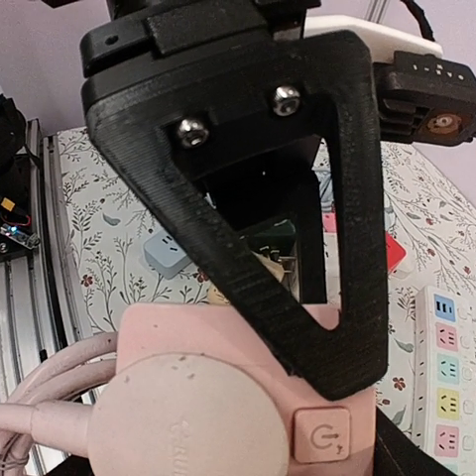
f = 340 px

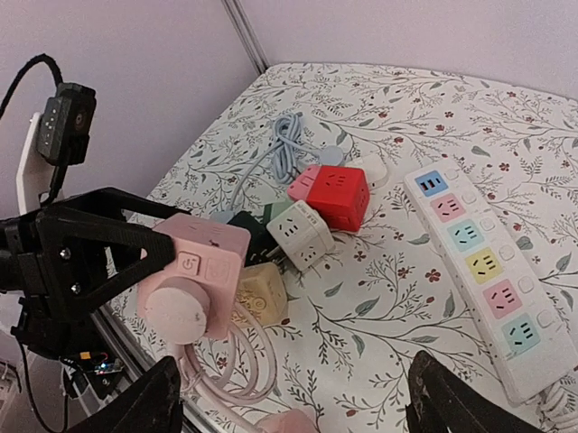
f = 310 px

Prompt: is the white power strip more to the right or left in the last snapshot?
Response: Right

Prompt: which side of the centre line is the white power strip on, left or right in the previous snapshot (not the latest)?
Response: Right

